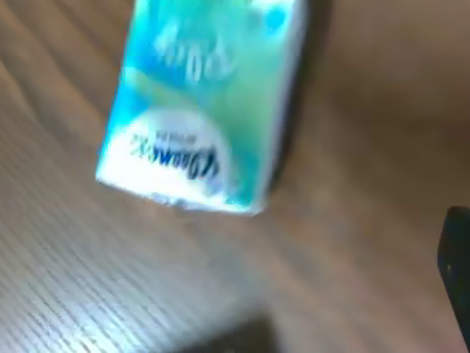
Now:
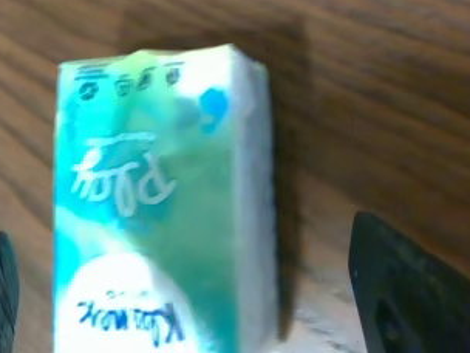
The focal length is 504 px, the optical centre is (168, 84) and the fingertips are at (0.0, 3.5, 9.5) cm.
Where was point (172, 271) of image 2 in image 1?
[221, 126]
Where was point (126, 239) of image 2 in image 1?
[186, 98]
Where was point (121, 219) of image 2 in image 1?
[186, 83]
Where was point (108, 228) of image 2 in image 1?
[173, 87]
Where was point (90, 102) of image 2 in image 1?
out of view
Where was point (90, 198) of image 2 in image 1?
[163, 64]
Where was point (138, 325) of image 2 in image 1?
[179, 162]
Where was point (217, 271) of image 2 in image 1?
[252, 134]
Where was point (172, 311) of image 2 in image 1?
[212, 154]
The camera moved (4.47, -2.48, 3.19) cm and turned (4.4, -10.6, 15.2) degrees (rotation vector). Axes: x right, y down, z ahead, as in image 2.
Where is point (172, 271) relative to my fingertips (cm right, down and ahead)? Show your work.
Match in image 1: (221, 126)
Lens distortion: small
With the camera's turn undone = (221, 126) rotated by (-4.4, 10.6, -15.2) degrees = (333, 138)
Shift in x = 333 - 172 = 161 px
Pixels from centre = 333 - 168 = 165 px
Depth = (focal length · move right - pixels from centre · move ahead) / shift = (504 · 4.47 - 165 · 3.19) / 161 = (2252.88 - 526.35) / 161 = 1726.53 / 161 = 10.7 cm
Right of the camera = (x - centre x) · depth / focal length = (172 - 168) · 10.7 / 504 = 0.1 cm
Down from the camera = (y - centre y) · depth / focal length = (271 - 84) · 10.7 / 504 = 4.0 cm
From the fingertips = (right, down, depth) - fingertips = (0.1, 4.0, 10.7) - (0.0, 3.5, 9.5) = (0.1, 0.5, 1.2) cm
Between the fingers? maybe
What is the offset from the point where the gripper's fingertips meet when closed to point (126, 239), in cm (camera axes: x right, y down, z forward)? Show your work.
Match in image 1: (186, 98)
Lens distortion: small
With the camera's turn undone = (186, 98) rotated by (-4.4, 10.6, -15.2) degrees = (289, 119)
Shift in x = 289 - 126 = 163 px
Pixels from centre = 289 - 168 = 121 px
Depth = (focal length · move right - pixels from centre · move ahead) / shift = (504 · 4.47 - 121 · 3.19) / 163 = (2252.88 - 385.99) / 163 = 1866.89 / 163 = 11.5 cm
Right of the camera = (x - centre x) · depth / focal length = (126 - 168) · 11.5 / 504 = -1.0 cm
Down from the camera = (y - centre y) · depth / focal length = (239 - 84) · 11.5 / 504 = 3.5 cm
From the fingertips = (right, down, depth) - fingertips = (-1.0, 3.5, 11.5) - (0.0, 3.5, 9.5) = (-1.0, 0.0, 2.0) cm
Between the fingers? no
